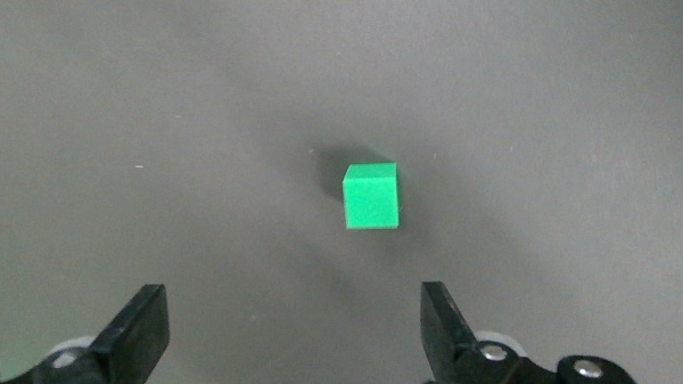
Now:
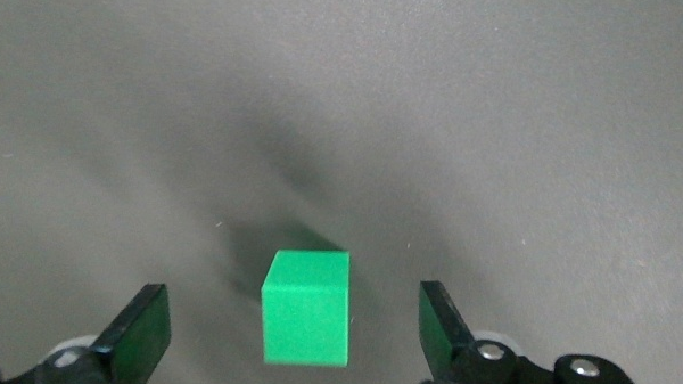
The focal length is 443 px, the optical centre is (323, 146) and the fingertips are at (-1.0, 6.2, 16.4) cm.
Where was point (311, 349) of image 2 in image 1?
[374, 217]
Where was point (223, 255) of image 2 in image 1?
[313, 170]
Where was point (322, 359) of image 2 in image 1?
[382, 224]
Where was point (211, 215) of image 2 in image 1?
[305, 146]
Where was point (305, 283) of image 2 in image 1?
[368, 178]
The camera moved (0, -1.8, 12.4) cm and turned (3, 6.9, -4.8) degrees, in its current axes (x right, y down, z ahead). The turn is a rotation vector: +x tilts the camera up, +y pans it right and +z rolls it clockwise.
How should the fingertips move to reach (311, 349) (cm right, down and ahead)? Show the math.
In image 1: (374, 217)
Lens distortion: small
With the camera's turn undone = (374, 217) rotated by (-3, -6.9, 4.8) degrees = (314, 242)
Parallax in y = 242 - 349 = -107 px
Pixels from centre = 242 - 146 = 96 px
Depth = (focal length * move down - pixels from centre * move ahead) / parallax = (443 * (-1.8) - 96 * 12.4) / (-107) = (-797.4 - 1190.4) / (-107) = -1987.8 / (-107) = 18.6 cm
Right of the camera = (x - centre x) * depth / focal length = (311 - 323) * 18.6 / 443 = -0.5 cm
Down from the camera = (y - centre y) * depth / focal length = (349 - 146) * 18.6 / 443 = 8.5 cm
Offset = (right, down, depth) - fingertips = (-0.5, 8.5, 18.6) - (-1.0, 6.2, 16.4) = (0.5, 2.3, 2.2) cm
Between the fingers? no
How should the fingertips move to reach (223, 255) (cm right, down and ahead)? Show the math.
In image 1: (313, 170)
Lens distortion: small
With the camera's turn undone = (313, 170) rotated by (-3, -6.9, 4.8) degrees = (256, 191)
Parallax in y = 191 - 255 = -64 px
Pixels from centre = 191 - 146 = 45 px
Depth = (focal length * move down - pixels from centre * move ahead) / parallax = (443 * (-1.8) - 45 * 12.4) / (-64) = (-797.4 - 558) / (-64) = -1355.4 / (-64) = 21.2 cm
Right of the camera = (x - centre x) * depth / focal length = (223 - 323) * 21.2 / 443 = -4.8 cm
Down from the camera = (y - centre y) * depth / focal length = (255 - 146) * 21.2 / 443 = 5.2 cm
Offset = (right, down, depth) - fingertips = (-4.8, 5.2, 21.2) - (-1.0, 6.2, 16.4) = (-3.8, -1.0, 4.8) cm
Between the fingers? no
